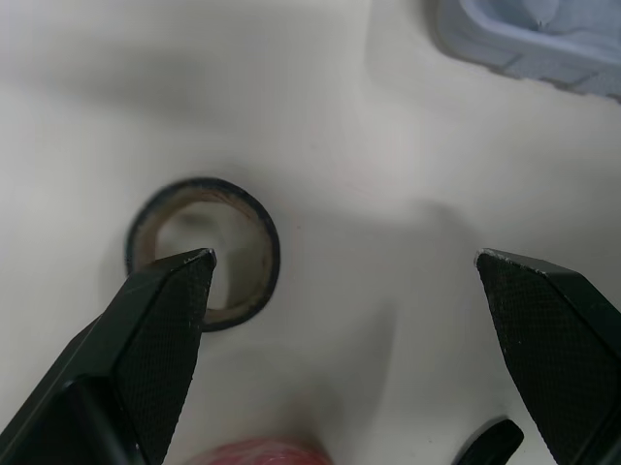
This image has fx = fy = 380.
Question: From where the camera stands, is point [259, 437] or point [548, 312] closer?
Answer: Point [548, 312], it seems.

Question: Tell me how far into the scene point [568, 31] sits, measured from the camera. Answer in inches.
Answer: I'd estimate 4.9 inches.

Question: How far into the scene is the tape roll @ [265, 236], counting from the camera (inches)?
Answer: About 4.3 inches.

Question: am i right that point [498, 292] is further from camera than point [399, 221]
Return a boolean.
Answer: False

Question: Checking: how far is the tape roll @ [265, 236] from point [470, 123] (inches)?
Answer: Just about 3.0 inches.

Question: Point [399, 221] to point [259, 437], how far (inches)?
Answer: Around 2.9 inches, point to point.

